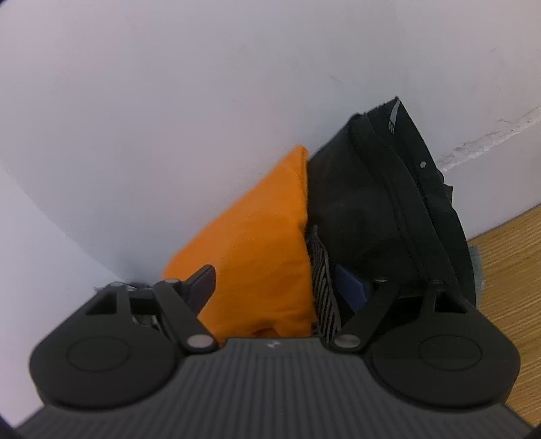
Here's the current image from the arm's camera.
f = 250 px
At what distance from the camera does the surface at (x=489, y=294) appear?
0.231 metres

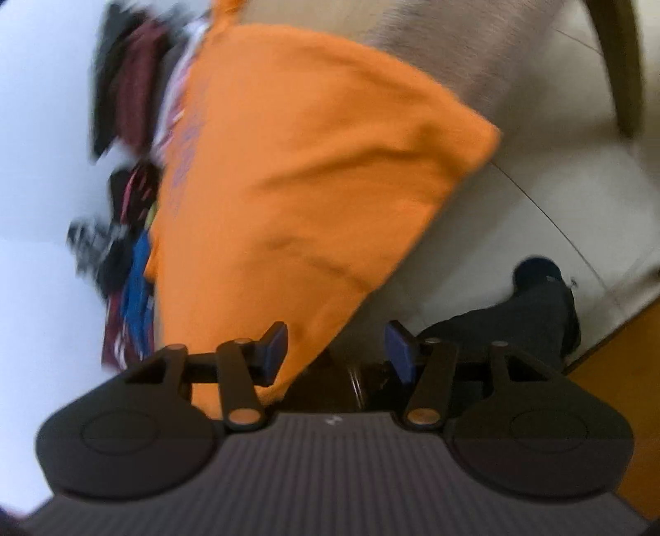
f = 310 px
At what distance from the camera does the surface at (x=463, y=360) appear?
0.086 metres

